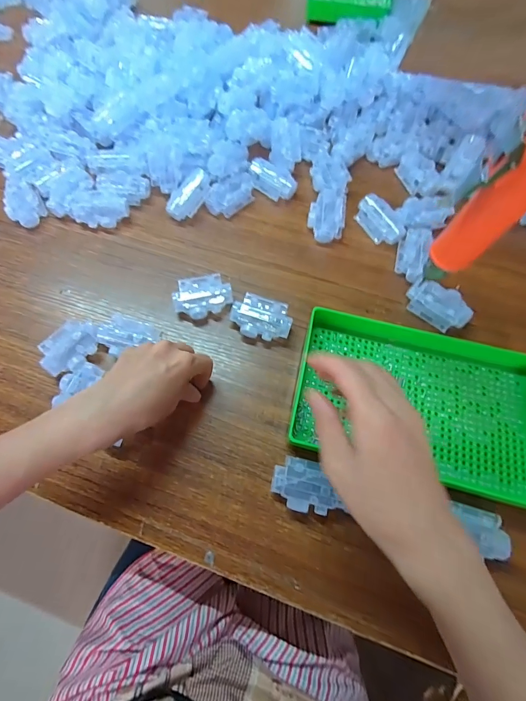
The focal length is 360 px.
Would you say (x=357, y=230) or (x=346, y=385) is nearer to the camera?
(x=346, y=385)

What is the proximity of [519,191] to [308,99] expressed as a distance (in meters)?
0.39

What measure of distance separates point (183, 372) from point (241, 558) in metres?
0.18

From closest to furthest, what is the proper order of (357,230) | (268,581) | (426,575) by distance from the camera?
1. (426,575)
2. (268,581)
3. (357,230)

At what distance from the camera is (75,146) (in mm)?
473

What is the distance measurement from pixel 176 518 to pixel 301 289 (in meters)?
0.29

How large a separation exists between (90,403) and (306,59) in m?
0.56

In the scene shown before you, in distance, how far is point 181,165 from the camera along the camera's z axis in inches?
18.00

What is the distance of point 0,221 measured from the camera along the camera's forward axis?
44.5cm

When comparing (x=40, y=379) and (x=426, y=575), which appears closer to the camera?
(x=426, y=575)

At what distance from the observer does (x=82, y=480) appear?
0.35m

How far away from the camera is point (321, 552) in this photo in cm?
34.7

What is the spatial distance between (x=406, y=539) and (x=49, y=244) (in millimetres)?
494

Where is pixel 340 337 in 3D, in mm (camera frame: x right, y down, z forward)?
(86, -16, 415)

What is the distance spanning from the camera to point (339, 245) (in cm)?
47.3

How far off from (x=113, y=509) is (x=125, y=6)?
79.0 cm

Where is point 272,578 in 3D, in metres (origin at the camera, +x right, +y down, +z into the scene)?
(0.007, 0.204, 0.334)

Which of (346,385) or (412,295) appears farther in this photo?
(412,295)

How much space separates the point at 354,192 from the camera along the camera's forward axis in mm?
509

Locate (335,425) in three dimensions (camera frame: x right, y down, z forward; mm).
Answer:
(51, 53, 264)

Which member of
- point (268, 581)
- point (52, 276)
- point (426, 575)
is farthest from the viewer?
point (52, 276)

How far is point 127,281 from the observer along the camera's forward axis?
427 millimetres

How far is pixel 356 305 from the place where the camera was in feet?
1.47
